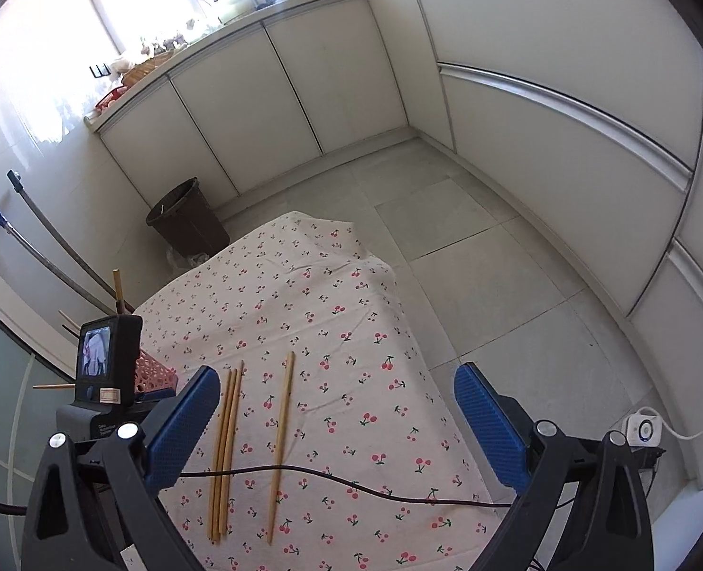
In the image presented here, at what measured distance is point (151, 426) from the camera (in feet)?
0.215

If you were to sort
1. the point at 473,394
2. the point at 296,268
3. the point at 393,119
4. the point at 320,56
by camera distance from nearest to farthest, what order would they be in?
1. the point at 473,394
2. the point at 296,268
3. the point at 320,56
4. the point at 393,119

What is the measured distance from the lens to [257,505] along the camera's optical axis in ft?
0.789

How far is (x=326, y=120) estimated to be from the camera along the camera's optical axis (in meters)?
1.050

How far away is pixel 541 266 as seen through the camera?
2.007 feet

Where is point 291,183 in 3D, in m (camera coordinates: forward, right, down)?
(1.224, -0.261, -0.454)

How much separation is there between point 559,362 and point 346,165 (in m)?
1.110

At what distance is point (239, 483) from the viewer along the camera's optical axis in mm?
263

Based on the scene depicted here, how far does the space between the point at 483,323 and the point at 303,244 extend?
40.4 centimetres

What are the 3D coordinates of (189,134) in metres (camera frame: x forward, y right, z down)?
(0.921, -0.640, -0.607)

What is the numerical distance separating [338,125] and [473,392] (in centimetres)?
121.2

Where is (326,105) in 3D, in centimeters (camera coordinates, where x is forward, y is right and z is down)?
(100.5, -9.3, -71.8)

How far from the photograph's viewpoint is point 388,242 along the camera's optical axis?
82.9 centimetres

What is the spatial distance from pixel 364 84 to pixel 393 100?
143mm

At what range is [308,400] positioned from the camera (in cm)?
31.3

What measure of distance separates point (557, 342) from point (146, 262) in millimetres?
1346

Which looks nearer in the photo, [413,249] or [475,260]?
[475,260]

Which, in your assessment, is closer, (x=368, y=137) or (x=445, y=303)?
(x=445, y=303)

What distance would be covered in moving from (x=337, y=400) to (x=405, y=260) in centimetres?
52.6

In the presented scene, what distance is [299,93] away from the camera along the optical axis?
3.088 ft

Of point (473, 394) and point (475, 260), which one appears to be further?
point (475, 260)

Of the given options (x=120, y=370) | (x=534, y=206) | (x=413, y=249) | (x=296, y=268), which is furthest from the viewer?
(x=413, y=249)

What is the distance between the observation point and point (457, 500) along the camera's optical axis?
0.649 ft
